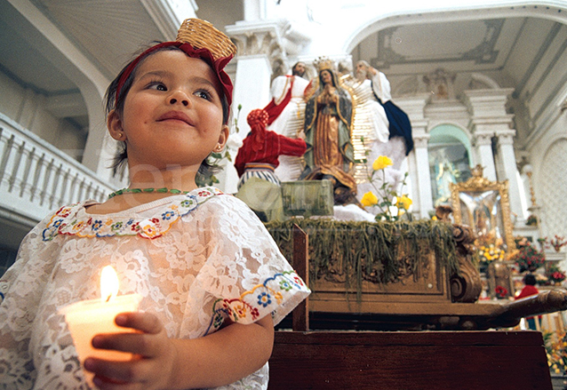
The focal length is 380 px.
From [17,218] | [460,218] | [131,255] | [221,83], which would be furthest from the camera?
[460,218]

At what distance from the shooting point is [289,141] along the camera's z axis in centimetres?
251

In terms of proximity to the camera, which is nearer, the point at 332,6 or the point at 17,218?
the point at 17,218

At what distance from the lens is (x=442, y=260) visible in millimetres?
1685

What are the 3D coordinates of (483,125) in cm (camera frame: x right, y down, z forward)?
(551, -190, 1048)

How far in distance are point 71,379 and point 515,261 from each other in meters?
7.69

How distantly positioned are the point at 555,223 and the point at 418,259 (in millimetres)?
9698

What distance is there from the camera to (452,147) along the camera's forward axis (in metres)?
13.0

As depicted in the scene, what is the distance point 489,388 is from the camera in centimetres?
92

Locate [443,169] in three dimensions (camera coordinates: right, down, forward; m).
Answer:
(4.83, -0.78, 11.55)

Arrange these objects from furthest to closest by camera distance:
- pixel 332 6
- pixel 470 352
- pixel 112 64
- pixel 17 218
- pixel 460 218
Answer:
1. pixel 460 218
2. pixel 332 6
3. pixel 112 64
4. pixel 17 218
5. pixel 470 352

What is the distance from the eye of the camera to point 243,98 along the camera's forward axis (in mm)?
4973

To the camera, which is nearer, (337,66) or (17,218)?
(17,218)

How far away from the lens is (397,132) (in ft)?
13.3

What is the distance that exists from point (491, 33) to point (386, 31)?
292 centimetres

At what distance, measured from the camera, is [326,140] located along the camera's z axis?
3729 millimetres

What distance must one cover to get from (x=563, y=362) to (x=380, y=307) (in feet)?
9.43

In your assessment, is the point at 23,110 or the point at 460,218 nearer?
the point at 23,110

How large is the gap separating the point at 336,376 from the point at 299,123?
338 cm

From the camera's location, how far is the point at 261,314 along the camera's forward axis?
53 cm

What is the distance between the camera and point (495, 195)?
28.9 feet

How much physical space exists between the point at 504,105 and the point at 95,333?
12341mm

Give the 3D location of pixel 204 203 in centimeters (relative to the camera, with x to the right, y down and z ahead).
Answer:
(-14, 2, 68)
